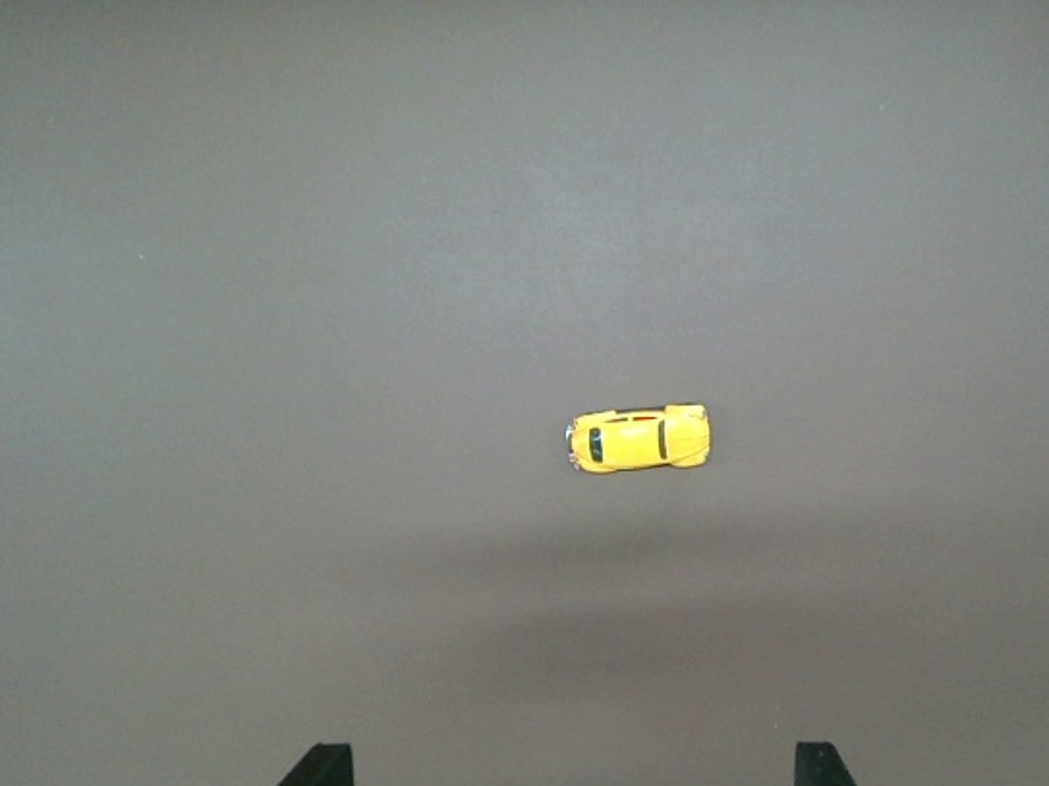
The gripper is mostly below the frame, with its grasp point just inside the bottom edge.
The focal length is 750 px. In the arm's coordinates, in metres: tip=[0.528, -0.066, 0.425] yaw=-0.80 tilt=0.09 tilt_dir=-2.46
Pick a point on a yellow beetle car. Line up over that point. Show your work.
Yellow beetle car: pixel (671, 435)
Where the gripper would land: (614, 458)
Error right in the image ≈ 0.042 m
Error up in the image ≈ 0.016 m
Image right, in the arm's axes = (cos(yaw), sin(yaw)) = (cos(-0.80), sin(-0.80)) = (0.697, -0.717)
Image up, in the arm's axes = (-sin(yaw), cos(yaw)) = (0.717, 0.697)
Move = error right × image right + error up × image up = 0.042 × (0.697, -0.717) + 0.016 × (0.717, 0.697) = (0.041, -0.019) m
New position = tip + move = (0.528, -0.066) + (0.041, -0.019) = (0.569, -0.085) m
Length of the move = √(0.041² + (-0.019)²) = 0.045 m
Lined up to begin with (within 0.02 m)? 0.045 ≥ 0.02, so no
